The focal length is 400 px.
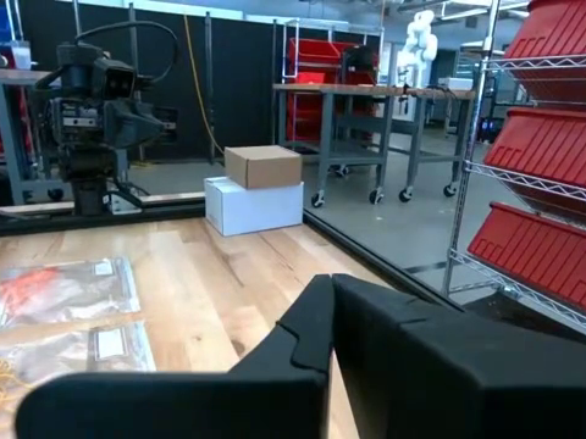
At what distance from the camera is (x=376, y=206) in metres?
3.460

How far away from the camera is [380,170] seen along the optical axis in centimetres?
356.8

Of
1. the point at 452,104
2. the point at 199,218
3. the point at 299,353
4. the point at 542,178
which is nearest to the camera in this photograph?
the point at 299,353

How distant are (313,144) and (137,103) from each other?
3.546 m

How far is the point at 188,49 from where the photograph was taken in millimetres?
3979

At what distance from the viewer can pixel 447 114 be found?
15.039 feet

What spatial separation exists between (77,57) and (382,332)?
0.630m

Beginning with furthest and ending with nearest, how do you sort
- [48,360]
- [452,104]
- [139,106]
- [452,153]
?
1. [452,104]
2. [452,153]
3. [139,106]
4. [48,360]

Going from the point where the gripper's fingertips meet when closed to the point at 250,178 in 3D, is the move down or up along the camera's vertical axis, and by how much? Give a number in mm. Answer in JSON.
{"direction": "up", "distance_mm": 87}

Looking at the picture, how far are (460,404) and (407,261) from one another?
2451 mm

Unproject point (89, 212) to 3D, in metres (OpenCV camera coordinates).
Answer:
(-0.355, -0.011, 0.687)

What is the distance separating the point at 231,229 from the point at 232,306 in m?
0.234

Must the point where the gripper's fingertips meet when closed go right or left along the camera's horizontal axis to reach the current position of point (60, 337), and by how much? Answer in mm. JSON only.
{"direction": "left", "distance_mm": 242}

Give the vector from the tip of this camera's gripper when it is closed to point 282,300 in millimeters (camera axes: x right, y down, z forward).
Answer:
(-23, 78, 366)

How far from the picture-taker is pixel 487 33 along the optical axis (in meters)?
1.319

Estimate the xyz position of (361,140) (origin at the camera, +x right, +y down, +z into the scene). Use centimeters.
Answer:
(68.8, -78.4, 396.2)

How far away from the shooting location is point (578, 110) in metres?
1.212

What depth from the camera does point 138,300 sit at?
463 millimetres

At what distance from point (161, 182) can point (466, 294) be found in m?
2.623

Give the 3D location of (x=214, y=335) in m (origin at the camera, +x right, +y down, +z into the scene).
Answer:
(-0.081, 0.119, 0.403)

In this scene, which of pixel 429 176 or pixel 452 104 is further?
pixel 452 104

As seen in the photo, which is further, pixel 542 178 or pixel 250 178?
pixel 542 178

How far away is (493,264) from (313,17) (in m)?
3.745

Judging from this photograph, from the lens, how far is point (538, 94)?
4.211 feet

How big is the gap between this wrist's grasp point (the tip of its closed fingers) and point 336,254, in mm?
511

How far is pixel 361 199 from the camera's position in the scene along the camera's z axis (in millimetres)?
3650
